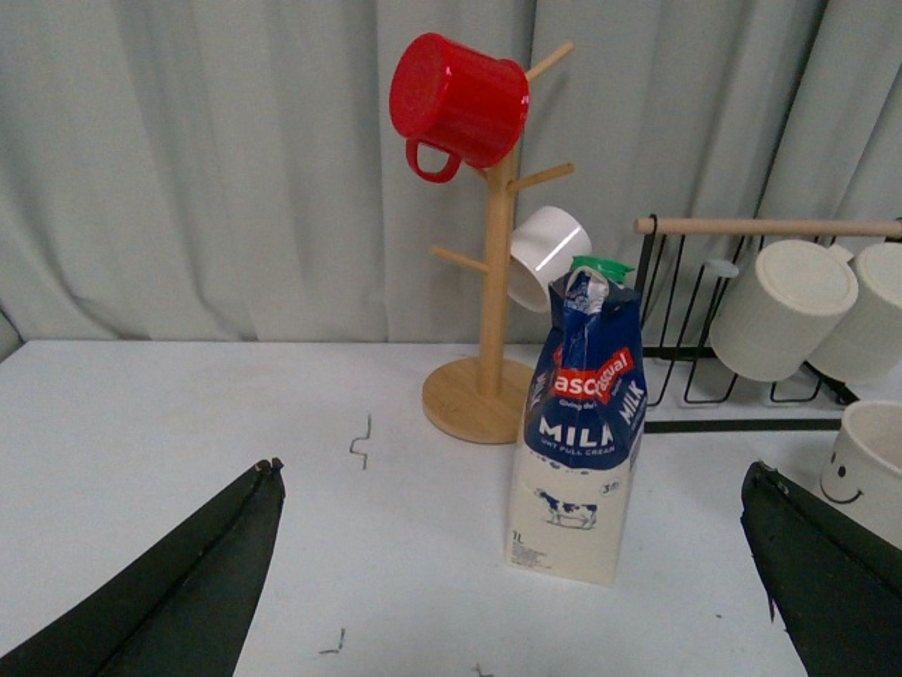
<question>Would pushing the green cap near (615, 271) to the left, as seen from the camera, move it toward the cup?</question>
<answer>yes</answer>
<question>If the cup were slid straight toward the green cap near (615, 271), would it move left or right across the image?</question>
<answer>right</answer>
